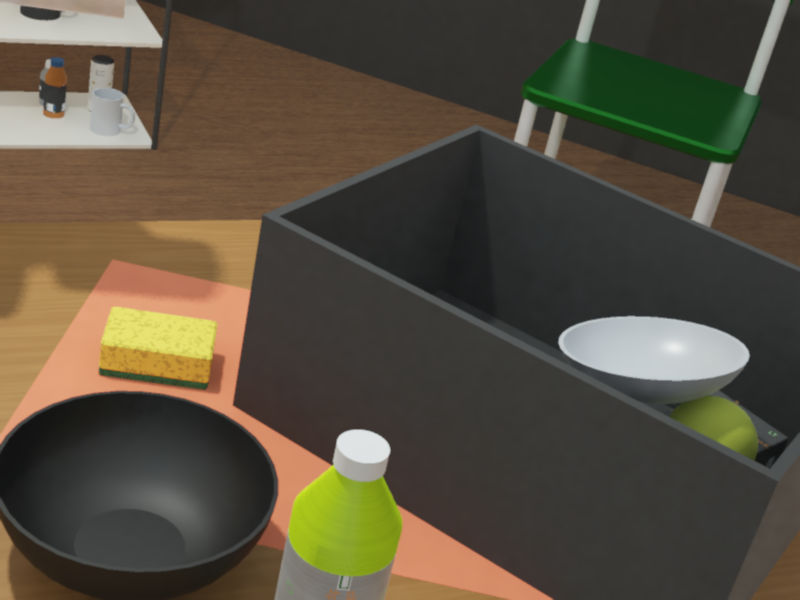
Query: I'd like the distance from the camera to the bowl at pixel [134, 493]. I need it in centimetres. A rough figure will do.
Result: about 89 centimetres
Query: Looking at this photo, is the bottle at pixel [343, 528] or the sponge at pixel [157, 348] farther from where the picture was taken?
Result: the sponge
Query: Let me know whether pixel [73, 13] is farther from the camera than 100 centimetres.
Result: yes
